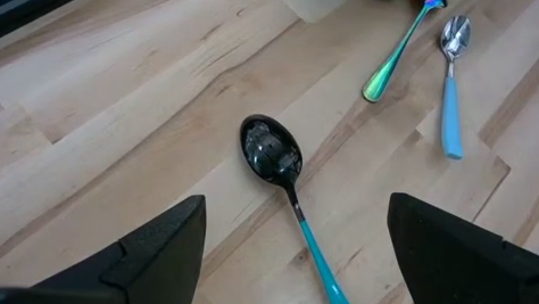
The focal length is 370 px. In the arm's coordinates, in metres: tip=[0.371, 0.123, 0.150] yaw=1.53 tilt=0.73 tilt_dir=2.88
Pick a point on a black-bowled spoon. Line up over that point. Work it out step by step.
Black-bowled spoon: pixel (270, 149)
Where the gripper would land: (235, 252)
Error right in the picture ≈ 0.022 m
Error up in the picture ≈ 0.073 m
Picture right, in the arm's axes = (cos(yaw), sin(yaw)) = (cos(1.53), sin(1.53)) = (0.041, 0.999)
Picture up, in the arm's axes = (-sin(yaw), cos(yaw)) = (-0.999, 0.041)
Move = error right × picture right + error up × picture up = 0.022 × (0.041, 0.999) + 0.073 × (-0.999, 0.041) = (-0.072, 0.025) m
Goal = tip + move = (0.371, 0.123) + (-0.072, 0.025) = (0.299, 0.148) m
Length of the move = √((-0.072)² + 0.025²) = 0.076 m
Lined up before moving (within 0.02 m)? 0.076 ≥ 0.02, so no
